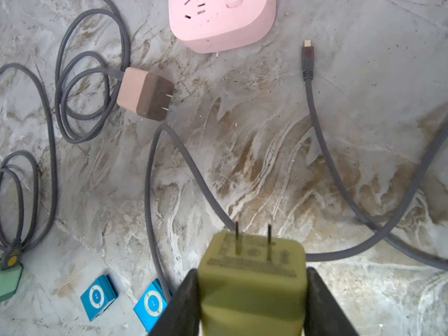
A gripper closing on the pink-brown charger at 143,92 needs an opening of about 1.9 in.
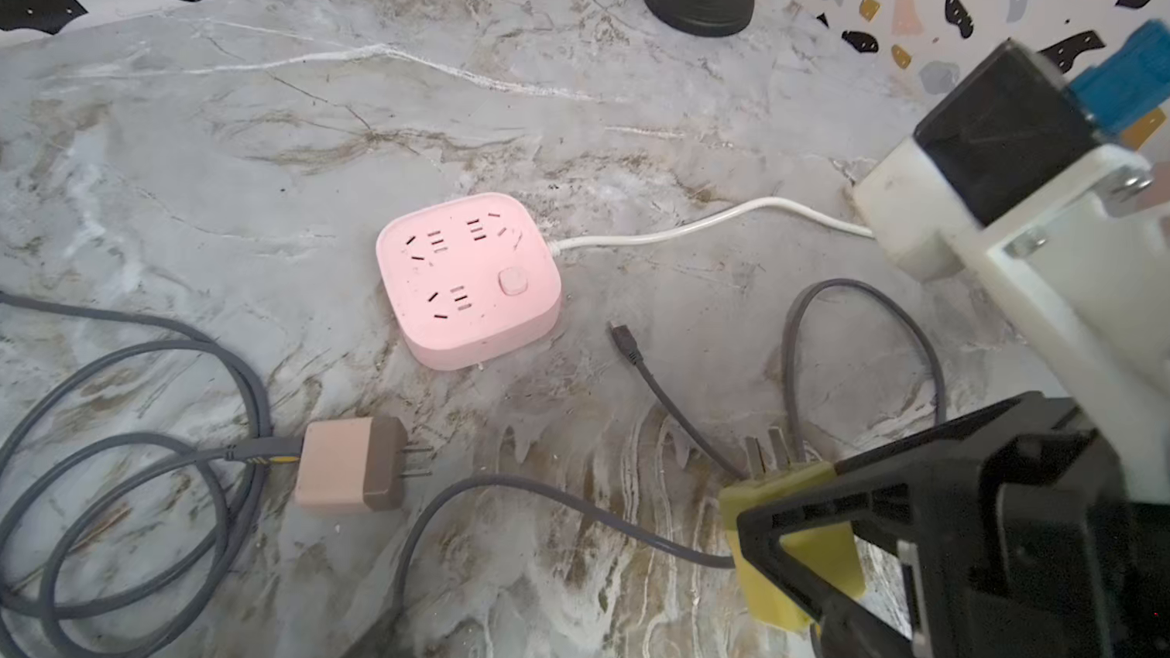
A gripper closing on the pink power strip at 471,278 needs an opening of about 3.9 in.
